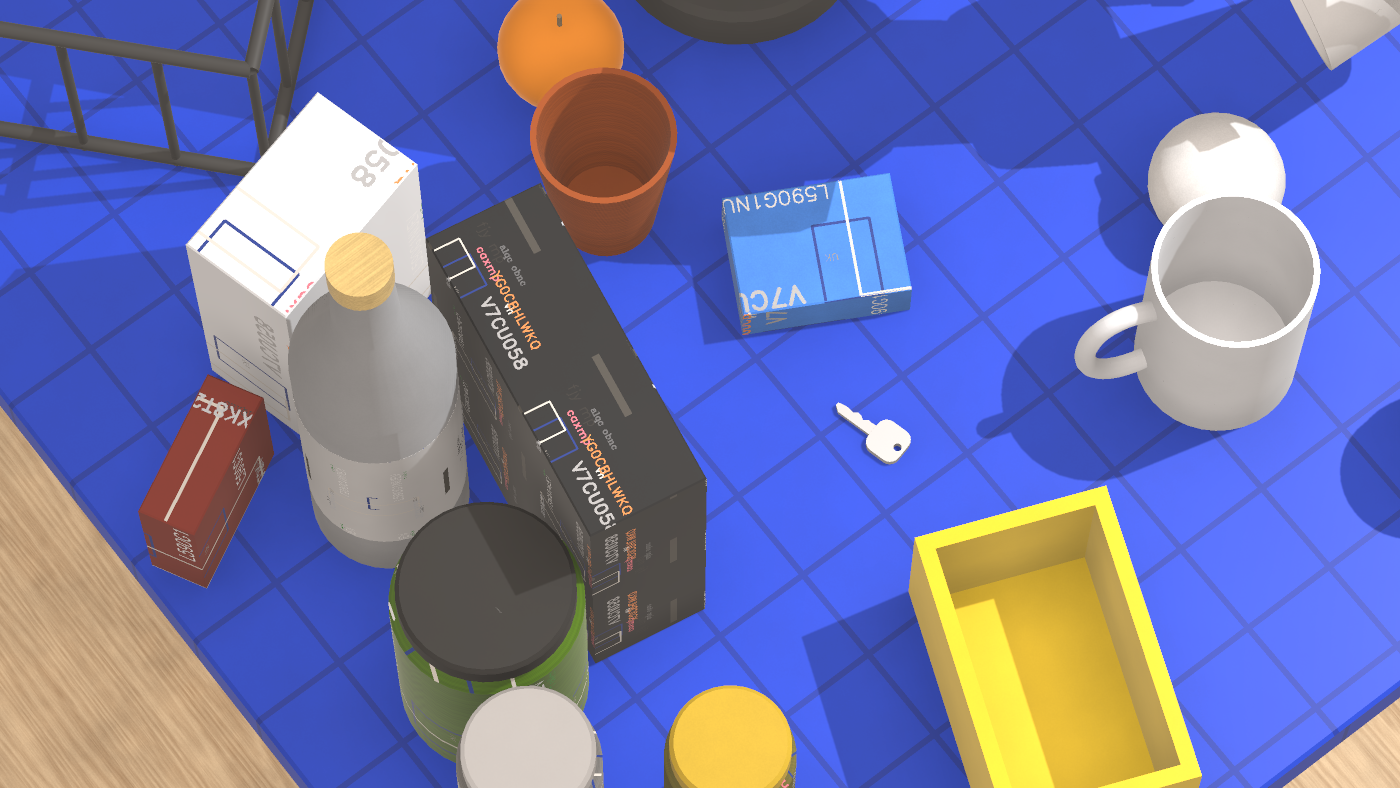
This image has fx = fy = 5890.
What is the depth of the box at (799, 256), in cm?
284.3
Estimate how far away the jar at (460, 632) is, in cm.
267.2
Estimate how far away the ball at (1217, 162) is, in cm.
283.3
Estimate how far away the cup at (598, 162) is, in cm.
290.4
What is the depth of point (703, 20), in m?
2.893
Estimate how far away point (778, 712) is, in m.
2.662
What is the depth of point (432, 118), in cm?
290.5
